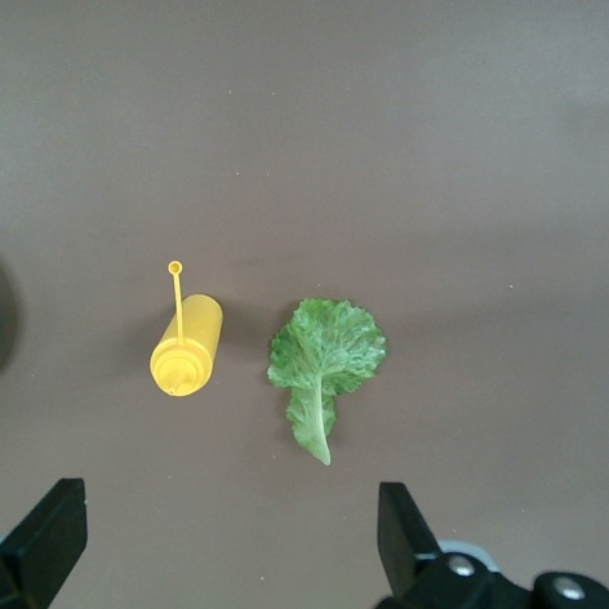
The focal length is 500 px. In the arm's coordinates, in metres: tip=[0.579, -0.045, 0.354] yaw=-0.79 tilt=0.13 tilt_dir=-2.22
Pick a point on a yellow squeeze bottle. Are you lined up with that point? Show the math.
Yellow squeeze bottle: pixel (182, 358)
Going straight down, the gripper lands at: (249, 286)
Offset right in the image: about -0.049 m
Offset up in the image: about -0.024 m
Image right, in the arm's axes = (cos(yaw), sin(yaw)) = (cos(-0.79), sin(-0.79)) = (0.704, -0.710)
Image up, in the arm's axes = (-sin(yaw), cos(yaw)) = (0.710, 0.704)
Move = offset right * image right + offset up * image up = -0.049 * (0.704, -0.710) + (-0.024) * (0.710, 0.704) = (-0.052, 0.018) m
New position = tip + move = (0.579, -0.045) + (-0.052, 0.018) = (0.527, -0.027) m
Length of the move = sqrt((-0.052)^2 + 0.018^2) = 0.055 m
Lined up (within 0.02 m)? 0.055 >= 0.02, so no
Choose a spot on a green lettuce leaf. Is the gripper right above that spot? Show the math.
Green lettuce leaf: pixel (328, 349)
Going straight down, the gripper lands at: (249, 286)
Offset right in the image: about 0.079 m
Offset up in the image: about -0.063 m
Image right, in the arm's axes = (cos(yaw), sin(yaw)) = (cos(-0.79), sin(-0.79)) = (0.704, -0.710)
Image up, in the arm's axes = (-sin(yaw), cos(yaw)) = (0.710, 0.704)
Move = offset right * image right + offset up * image up = 0.079 * (0.704, -0.710) + (-0.063) * (0.710, 0.704) = (0.011, -0.100) m
New position = tip + move = (0.579, -0.045) + (0.011, -0.100) = (0.590, -0.145) m
Length of the move = sqrt(0.011^2 + (-0.100)^2) = 0.101 m
Lined up (within 0.02 m)? 0.101 >= 0.02, so no
